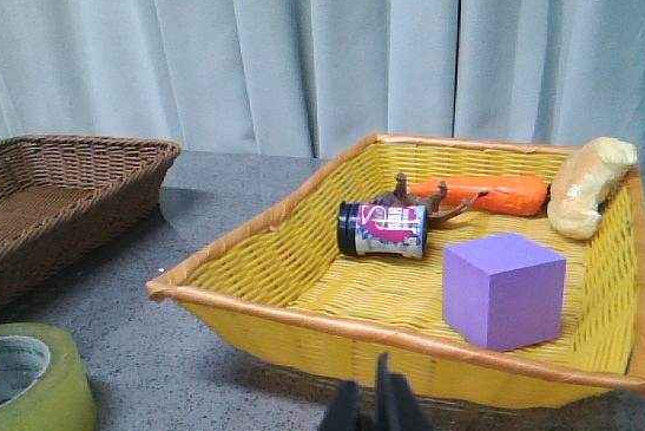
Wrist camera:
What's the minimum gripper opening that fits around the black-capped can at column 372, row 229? 42mm
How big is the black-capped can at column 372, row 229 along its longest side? 78mm
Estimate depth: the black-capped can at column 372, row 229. 508mm
